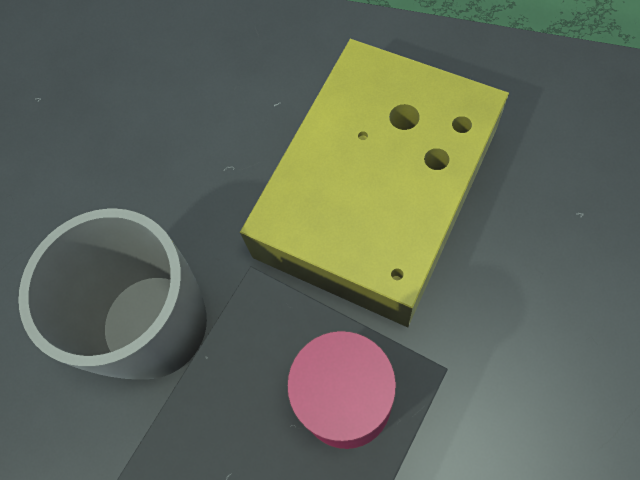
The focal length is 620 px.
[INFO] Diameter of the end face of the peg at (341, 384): 3 centimetres
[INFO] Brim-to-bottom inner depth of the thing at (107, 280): 6 centimetres
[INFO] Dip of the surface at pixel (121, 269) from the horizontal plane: 82 degrees
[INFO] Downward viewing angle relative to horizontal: 68 degrees
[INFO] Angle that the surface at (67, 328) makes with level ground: 86 degrees
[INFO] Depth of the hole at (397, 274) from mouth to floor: 1 centimetre
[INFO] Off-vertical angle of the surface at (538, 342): 90 degrees
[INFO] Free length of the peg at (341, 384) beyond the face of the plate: 4 centimetres
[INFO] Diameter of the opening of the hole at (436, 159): 1 centimetre
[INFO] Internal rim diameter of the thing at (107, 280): 5 centimetres
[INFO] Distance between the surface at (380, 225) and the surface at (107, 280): 12 centimetres
